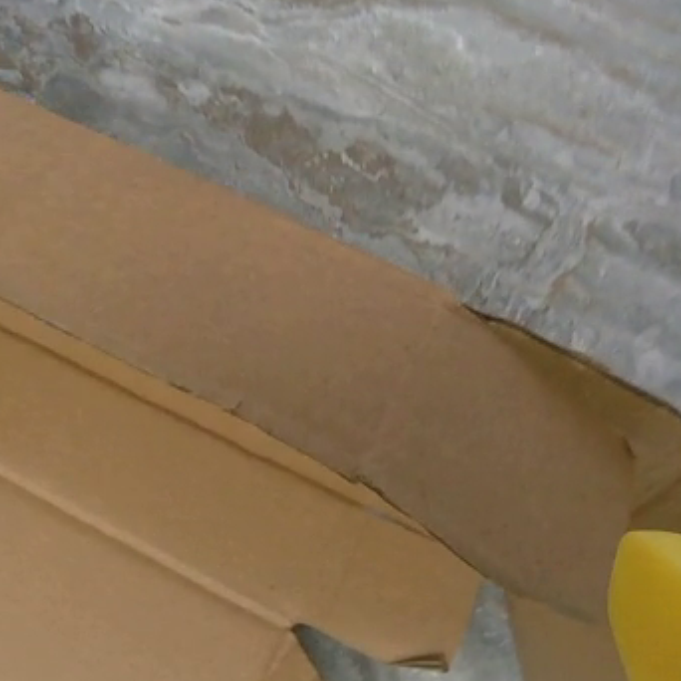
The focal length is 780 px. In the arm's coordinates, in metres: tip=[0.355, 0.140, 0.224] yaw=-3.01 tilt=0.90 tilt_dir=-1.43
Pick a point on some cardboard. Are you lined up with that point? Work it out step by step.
Cardboard: pixel (194, 425)
Spot straight below the gripper: (301, 635)
Offset right in the picture ≈ -0.039 m
Offset up in the picture ≈ 0.075 m
Picture right, in the arm's axes = (cos(yaw), sin(yaw)) = (cos(-3.01), sin(-3.01)) = (-0.991, -0.131)
Picture up, in the arm's axes = (-sin(yaw), cos(yaw)) = (0.131, -0.991)
Move = offset right × picture right + offset up × picture up = -0.039 × (-0.991, -0.131) + 0.075 × (0.131, -0.991) = (0.048, -0.069) m
Goal = tip + move = (0.355, 0.140) + (0.048, -0.069) = (0.403, 0.071) m
Distance to move = √(0.048² + (-0.069)²) = 0.084 m
Lined up (within 0.02 m)? 0.084 ≥ 0.02, so no
